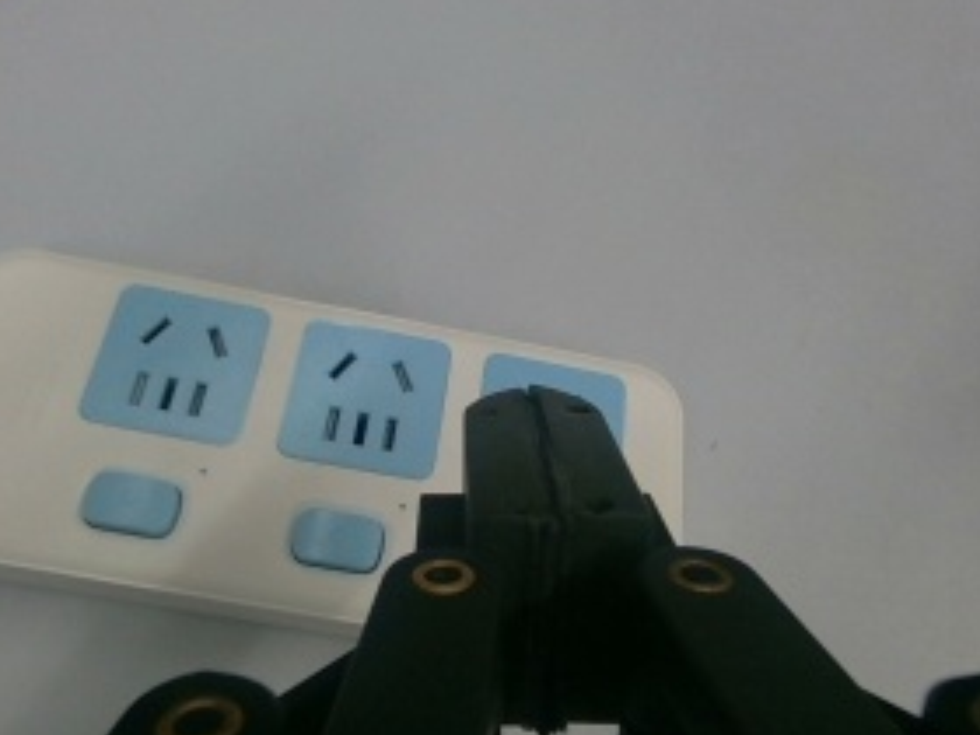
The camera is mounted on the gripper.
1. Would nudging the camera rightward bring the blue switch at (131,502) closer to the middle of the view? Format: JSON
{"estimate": "no"}
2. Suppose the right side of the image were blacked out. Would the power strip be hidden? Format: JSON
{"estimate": "no"}
